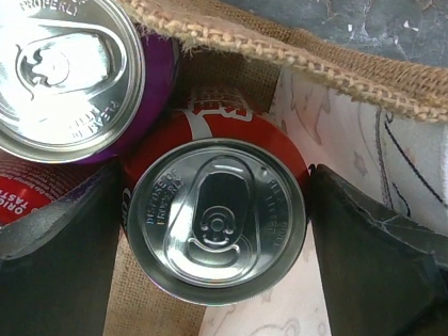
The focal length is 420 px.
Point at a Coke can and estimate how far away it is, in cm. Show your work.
Pixel: (216, 219)
Endpoints: (147, 274), (285, 136)
Size in the image = √((285 - 147)² + (274 - 136)²) = 195 px
Physical size ≈ 6.0 cm
Depth = focal length · physical size / size in the image = 420 · 6.0 / 195 = 12.9 cm
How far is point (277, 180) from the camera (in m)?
0.12
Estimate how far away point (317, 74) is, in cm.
7.1
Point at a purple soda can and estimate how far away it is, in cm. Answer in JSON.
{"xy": [59, 80], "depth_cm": 11.3}
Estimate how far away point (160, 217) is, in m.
0.12
